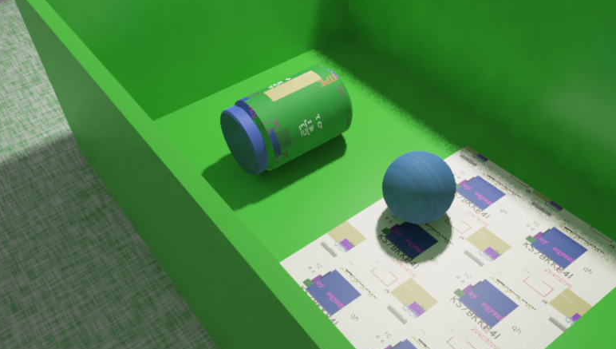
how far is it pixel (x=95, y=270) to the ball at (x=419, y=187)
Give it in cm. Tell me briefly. roughly 31.4 cm
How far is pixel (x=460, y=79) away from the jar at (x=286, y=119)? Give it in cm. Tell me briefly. Around 22.1 cm, point to point.
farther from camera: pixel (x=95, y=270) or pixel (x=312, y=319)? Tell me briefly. Farther: pixel (x=95, y=270)
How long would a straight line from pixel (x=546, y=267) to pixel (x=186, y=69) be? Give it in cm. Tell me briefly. Approximately 45.4 cm.
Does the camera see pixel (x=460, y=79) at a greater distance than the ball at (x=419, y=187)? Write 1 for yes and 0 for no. 1
